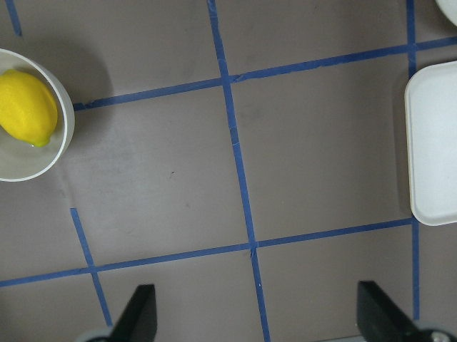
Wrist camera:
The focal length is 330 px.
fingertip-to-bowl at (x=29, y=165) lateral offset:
left: 27 centimeters
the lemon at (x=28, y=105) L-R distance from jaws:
left: 25 centimeters
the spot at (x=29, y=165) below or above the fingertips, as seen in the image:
above
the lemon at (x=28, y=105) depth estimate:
38 centimeters
